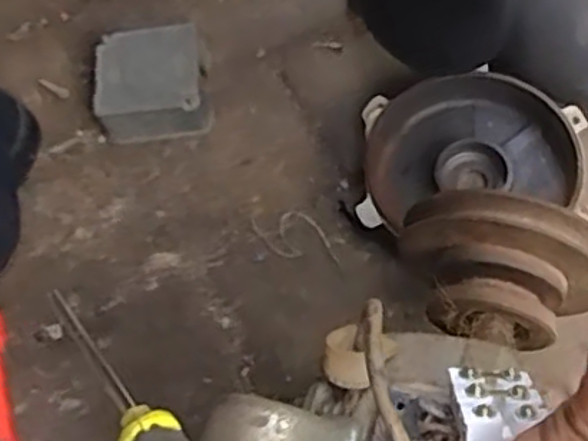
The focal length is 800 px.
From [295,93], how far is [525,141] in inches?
7.05

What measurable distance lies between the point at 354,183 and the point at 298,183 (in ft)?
0.130

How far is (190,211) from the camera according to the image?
58.4cm

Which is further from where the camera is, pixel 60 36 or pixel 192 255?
pixel 60 36

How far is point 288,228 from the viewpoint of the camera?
0.568 m

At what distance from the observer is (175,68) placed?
59.5cm

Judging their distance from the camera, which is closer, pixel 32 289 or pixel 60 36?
pixel 32 289

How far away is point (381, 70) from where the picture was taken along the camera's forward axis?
24.24 inches

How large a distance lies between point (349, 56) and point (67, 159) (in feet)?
0.728

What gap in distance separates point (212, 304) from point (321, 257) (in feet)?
0.262

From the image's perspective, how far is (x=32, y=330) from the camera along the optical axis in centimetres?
56.5

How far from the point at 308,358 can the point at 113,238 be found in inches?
6.61

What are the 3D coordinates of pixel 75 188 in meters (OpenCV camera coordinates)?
(-0.153, -0.022, 0.615)

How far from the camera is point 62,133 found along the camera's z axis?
25.08 inches

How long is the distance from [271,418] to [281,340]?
0.213 m

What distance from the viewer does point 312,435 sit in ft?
1.052

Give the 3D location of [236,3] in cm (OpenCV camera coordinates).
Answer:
(-4.2, -17.4, 67.4)

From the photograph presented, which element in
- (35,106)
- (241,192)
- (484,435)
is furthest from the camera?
(35,106)

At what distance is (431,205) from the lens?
1.342 ft

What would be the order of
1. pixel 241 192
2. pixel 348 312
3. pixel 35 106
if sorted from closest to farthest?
pixel 348 312, pixel 241 192, pixel 35 106

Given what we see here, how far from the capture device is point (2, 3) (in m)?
0.703

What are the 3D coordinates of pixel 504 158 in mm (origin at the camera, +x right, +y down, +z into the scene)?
(148, -44, 549)
